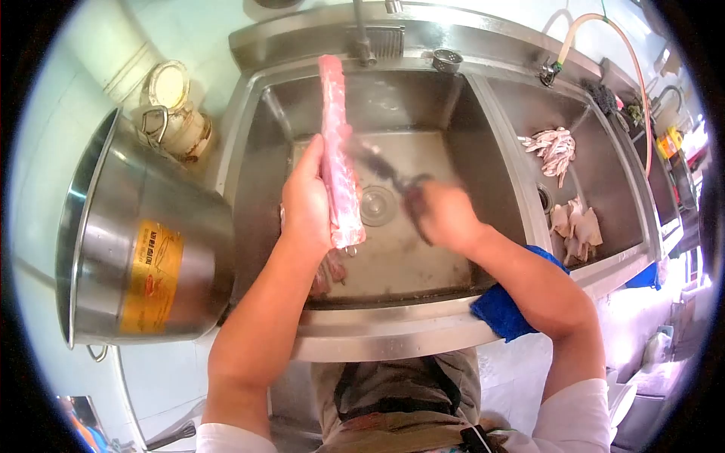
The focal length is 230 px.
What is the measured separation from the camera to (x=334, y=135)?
0.23 metres

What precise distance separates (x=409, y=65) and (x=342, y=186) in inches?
16.88

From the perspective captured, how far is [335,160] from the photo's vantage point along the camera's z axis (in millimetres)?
230

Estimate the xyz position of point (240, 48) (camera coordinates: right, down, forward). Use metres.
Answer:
(-0.328, -0.456, 0.426)

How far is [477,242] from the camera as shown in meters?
0.28

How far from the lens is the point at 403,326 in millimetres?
433

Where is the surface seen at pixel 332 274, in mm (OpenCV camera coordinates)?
(-77, 131, 554)

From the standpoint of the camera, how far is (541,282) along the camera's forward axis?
0.23 metres

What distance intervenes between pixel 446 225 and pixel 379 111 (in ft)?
1.46

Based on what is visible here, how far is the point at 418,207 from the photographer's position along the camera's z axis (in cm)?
29.5

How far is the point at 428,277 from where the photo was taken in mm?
540

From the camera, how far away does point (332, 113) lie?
230 millimetres

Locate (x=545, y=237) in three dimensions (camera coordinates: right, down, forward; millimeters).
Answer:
(317, 29, 314)

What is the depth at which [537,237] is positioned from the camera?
315 mm

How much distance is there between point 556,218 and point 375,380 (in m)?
0.70
